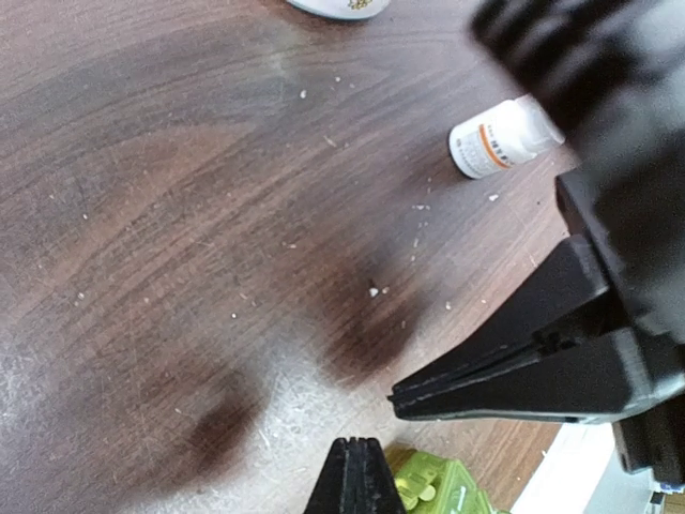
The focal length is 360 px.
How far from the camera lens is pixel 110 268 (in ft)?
0.327

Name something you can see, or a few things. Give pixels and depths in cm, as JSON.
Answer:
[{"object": "pill box", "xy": [439, 487], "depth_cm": 13.2}]

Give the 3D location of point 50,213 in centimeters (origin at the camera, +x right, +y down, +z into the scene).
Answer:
(-9.9, -1.8, 8.9)

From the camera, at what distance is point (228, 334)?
0.118 meters

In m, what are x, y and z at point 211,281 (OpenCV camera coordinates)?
(-0.048, 0.004, 0.117)

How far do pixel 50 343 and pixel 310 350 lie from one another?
94 mm

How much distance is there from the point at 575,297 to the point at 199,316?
11.4 cm

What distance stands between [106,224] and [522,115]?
0.178 meters

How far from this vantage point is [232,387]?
11.7 centimetres

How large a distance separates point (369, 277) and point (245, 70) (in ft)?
0.336

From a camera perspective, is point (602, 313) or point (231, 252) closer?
point (602, 313)

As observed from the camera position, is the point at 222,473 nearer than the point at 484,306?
Yes

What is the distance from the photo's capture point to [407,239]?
6.41 inches

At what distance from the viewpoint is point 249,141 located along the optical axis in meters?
0.129

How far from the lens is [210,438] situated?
11.0cm

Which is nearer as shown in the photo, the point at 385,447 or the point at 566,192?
the point at 566,192

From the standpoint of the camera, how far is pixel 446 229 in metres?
0.177

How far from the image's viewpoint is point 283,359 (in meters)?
0.127
